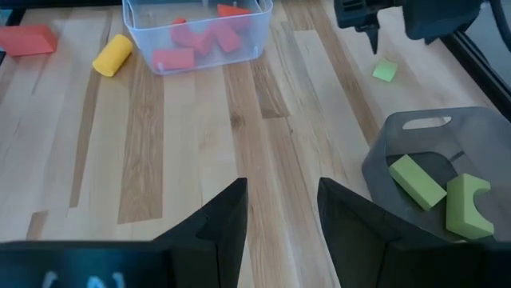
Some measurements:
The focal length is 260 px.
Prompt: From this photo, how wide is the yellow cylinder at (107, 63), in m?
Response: 0.033 m

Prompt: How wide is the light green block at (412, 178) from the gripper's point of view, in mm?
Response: 32 mm

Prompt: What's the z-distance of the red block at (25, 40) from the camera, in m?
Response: 0.372 m

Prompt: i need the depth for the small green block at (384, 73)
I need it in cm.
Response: 40.2 cm

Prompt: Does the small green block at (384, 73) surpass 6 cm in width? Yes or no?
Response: no

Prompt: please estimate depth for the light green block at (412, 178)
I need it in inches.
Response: 11.8 in

